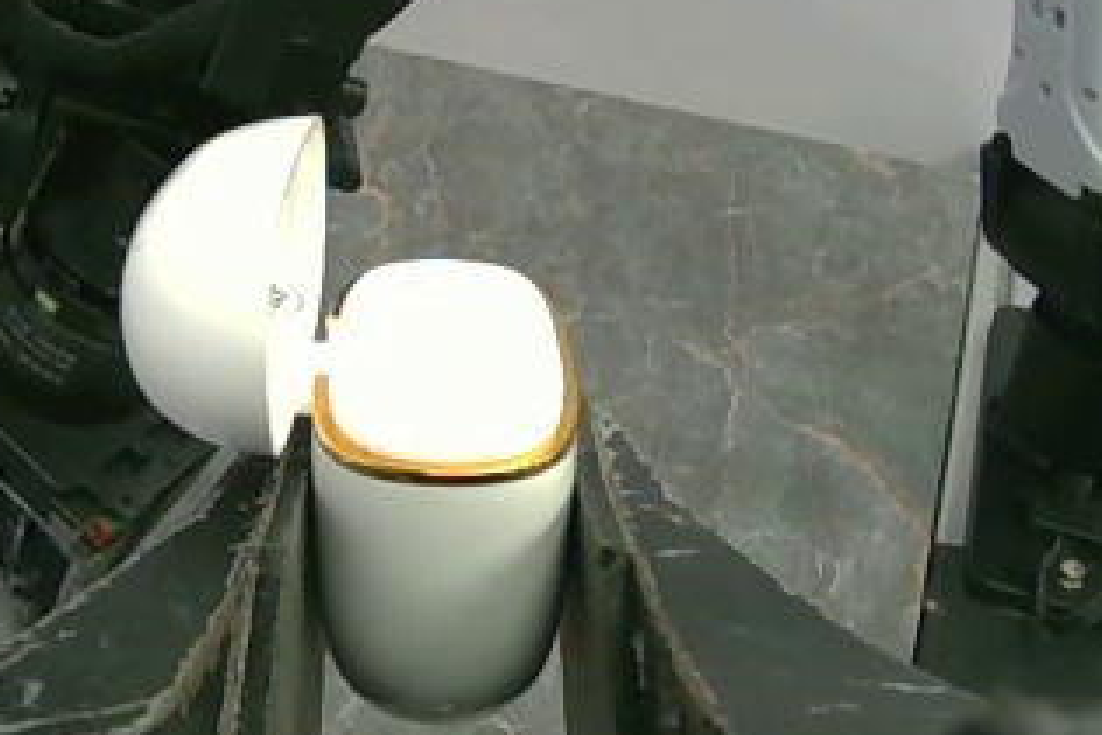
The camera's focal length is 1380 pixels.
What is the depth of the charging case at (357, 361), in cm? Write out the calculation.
Real span ≈ 5.1 cm
Edges: (206, 147), (551, 637)
Apparent span = √((551 − 206)² + (637 − 147)²) = 599 px
Distance = focal length × real span / apparent span = 1380 × 5.1 / 599 = 11.7 cm
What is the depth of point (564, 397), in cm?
11.5
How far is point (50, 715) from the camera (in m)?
0.070
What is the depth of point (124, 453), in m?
0.383
